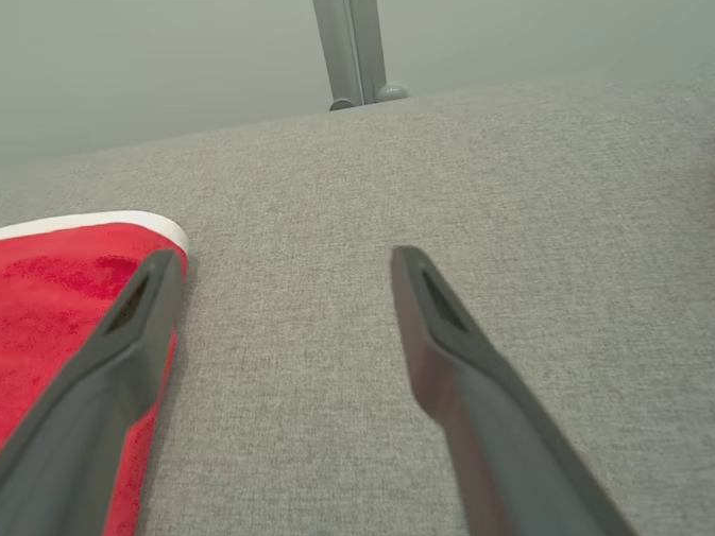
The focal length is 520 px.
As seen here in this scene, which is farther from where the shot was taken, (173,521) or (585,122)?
(585,122)

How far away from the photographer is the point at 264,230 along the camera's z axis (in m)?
0.288

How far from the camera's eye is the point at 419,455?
0.191 metres

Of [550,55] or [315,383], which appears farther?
[550,55]

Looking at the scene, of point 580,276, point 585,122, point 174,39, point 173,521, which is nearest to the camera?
point 173,521

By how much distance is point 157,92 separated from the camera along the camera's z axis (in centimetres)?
68.3

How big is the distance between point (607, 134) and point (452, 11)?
0.384 meters

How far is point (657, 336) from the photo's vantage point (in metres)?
0.213

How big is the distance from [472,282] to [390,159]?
11.6 centimetres

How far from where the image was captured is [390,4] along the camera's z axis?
2.019 feet

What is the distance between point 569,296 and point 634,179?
88mm

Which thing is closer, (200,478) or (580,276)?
(200,478)

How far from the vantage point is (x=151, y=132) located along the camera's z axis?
726mm

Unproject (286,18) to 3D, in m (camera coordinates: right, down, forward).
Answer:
(-0.085, -0.307, 0.618)

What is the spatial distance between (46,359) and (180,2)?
0.547 meters

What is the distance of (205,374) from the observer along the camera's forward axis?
0.223 metres

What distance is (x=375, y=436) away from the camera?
0.646 ft

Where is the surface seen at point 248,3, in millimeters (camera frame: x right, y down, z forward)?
(-130, -323, 603)

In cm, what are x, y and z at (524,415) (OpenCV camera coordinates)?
(2.2, 1.9, 7.6)

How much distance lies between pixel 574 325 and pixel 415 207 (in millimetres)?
98

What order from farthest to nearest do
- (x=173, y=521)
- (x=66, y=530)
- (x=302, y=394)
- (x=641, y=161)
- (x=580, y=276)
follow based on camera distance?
1. (x=641, y=161)
2. (x=580, y=276)
3. (x=302, y=394)
4. (x=173, y=521)
5. (x=66, y=530)

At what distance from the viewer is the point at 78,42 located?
0.631 m

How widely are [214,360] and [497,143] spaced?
0.207 metres
